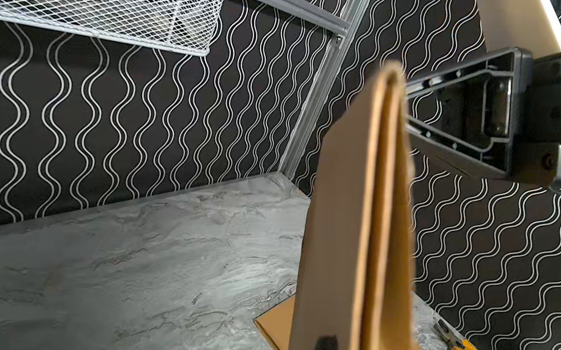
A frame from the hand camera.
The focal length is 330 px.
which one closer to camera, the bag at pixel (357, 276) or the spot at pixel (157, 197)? the bag at pixel (357, 276)
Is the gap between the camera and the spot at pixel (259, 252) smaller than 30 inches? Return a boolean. true
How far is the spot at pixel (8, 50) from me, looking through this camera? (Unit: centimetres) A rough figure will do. 45 centimetres
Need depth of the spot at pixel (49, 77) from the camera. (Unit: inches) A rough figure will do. 19 inches
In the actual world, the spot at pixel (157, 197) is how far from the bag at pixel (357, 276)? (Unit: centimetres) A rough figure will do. 64 centimetres
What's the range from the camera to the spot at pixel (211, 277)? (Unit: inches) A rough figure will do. 22 inches
